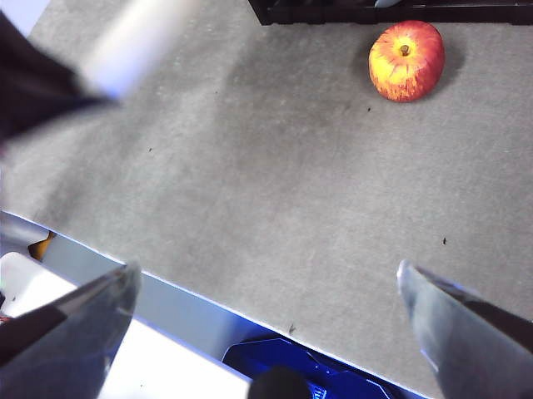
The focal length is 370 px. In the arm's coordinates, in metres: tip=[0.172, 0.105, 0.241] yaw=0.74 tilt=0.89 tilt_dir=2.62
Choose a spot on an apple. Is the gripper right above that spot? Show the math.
Apple: at (406, 60)
Where the gripper would land: (364, 341)
Gap right in the image ≈ 0.071 m
Gap up in the image ≈ 0.234 m
Image right, in the arm's axes = (cos(yaw), sin(yaw)) = (cos(0.74), sin(0.74)) = (0.738, 0.674)
Image up, in the arm's axes = (-sin(yaw), cos(yaw)) = (-0.674, 0.738)
Move = gap right · image right + gap up · image up = 0.071 · (0.738, 0.674) + 0.234 · (-0.674, 0.738) = (-0.105, 0.221) m
New position = tip + move = (0.172, 0.105) + (-0.105, 0.221) = (0.067, 0.326) m
Distance to move = √((-0.105)² + 0.221²) = 0.245 m
Lined up (within 0.02 m)? 0.245 ≥ 0.02, so no
